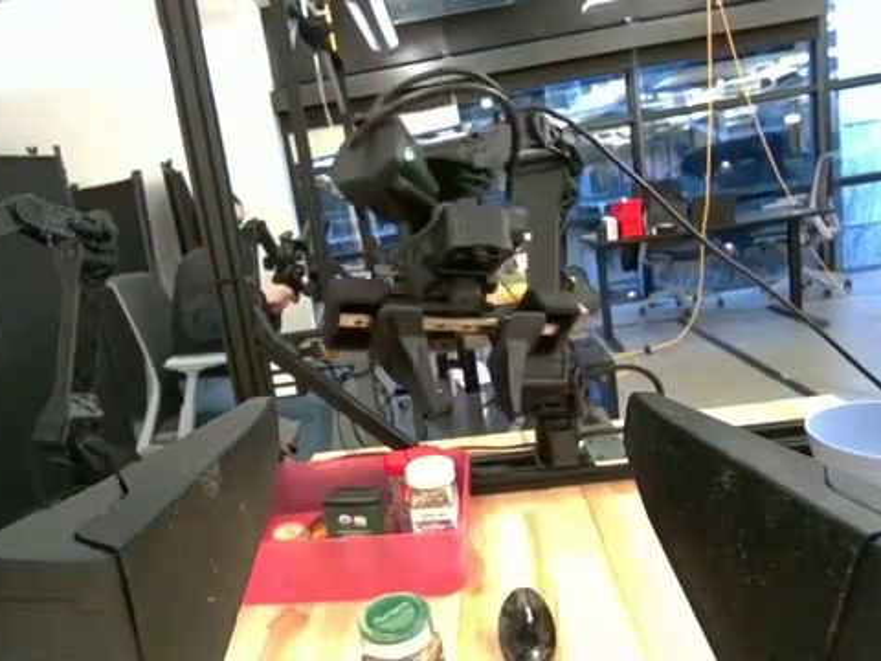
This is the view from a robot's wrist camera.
A time-of-flight sensor at the camera times light round trips. Which gives the longer round trip: the small spice jar at <432, 469> or the green-lidded spice jar at <390, 627>? Return JSON.
Answer: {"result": "the small spice jar"}
If a ripple spread out evenly in all directions from the camera, which object would it pass second, the green-lidded spice jar at <390, 627> or the small spice jar at <432, 469>? Return JSON.
Answer: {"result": "the small spice jar"}
With pixel rows counted downward from the top edge, which has the smaller row number, the green-lidded spice jar at <390, 627> or the small spice jar at <432, 469>? Return JSON.
Answer: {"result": "the small spice jar"}
